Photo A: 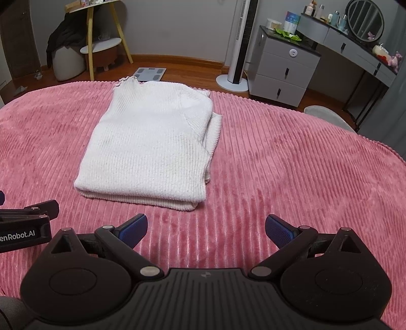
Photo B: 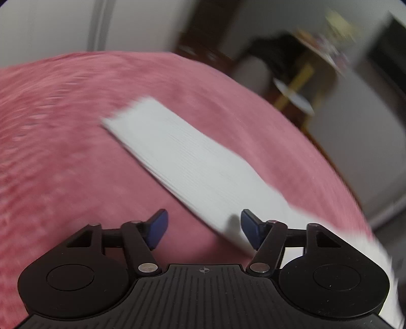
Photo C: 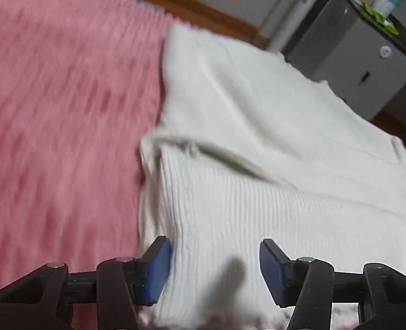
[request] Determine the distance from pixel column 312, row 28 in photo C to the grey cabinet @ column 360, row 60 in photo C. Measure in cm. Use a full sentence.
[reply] A string stretched from pixel column 312, row 28 in photo C to the grey cabinet @ column 360, row 60 in photo C would measure 36.9 centimetres.
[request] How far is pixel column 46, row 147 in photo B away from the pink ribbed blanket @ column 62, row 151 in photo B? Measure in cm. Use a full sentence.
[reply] The distance separating pixel column 46, row 147 in photo B and the pink ribbed blanket @ column 62, row 151 in photo B is roughly 2.2 centimetres.
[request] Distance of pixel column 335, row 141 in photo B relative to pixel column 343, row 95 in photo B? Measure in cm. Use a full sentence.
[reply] A straight line from pixel column 343, row 95 in photo B to pixel column 335, row 141 in photo B would be 41.5 centimetres long.
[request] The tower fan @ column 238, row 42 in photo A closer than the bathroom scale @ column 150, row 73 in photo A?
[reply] Yes
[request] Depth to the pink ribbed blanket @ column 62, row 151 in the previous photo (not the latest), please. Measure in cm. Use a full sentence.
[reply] The pink ribbed blanket @ column 62, row 151 in the previous photo (not the latest) sits 15.2 centimetres from the camera.
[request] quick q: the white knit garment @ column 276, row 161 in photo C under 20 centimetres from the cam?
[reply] No
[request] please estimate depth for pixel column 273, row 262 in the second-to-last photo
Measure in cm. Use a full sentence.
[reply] The z-distance from the camera to pixel column 273, row 262 in the second-to-last photo is 6.4 centimetres.
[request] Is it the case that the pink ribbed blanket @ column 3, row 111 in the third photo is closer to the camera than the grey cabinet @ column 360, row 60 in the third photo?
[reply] Yes
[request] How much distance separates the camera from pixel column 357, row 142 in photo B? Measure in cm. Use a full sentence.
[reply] Looking through the camera, pixel column 357, row 142 in photo B is about 119.9 centimetres away.
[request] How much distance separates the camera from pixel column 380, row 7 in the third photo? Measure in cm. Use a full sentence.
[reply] The range from the camera to pixel column 380, row 7 in the third photo is 126.3 centimetres.
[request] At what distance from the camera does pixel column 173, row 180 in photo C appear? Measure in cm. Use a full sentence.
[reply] The photo places pixel column 173, row 180 in photo C at a depth of 18.2 centimetres.
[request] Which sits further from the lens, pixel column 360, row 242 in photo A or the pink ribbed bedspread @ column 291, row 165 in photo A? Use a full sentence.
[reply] Seen from the camera, of the pink ribbed bedspread @ column 291, row 165 in photo A and pixel column 360, row 242 in photo A the further one is the pink ribbed bedspread @ column 291, row 165 in photo A.
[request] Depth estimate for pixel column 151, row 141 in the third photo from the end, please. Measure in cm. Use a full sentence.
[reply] The distance from the camera to pixel column 151, row 141 in the third photo from the end is 27.0 centimetres.
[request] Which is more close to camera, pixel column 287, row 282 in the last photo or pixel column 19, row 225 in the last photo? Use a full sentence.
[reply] Of the two, pixel column 287, row 282 in the last photo and pixel column 19, row 225 in the last photo, the one nearest the camera is pixel column 287, row 282 in the last photo.
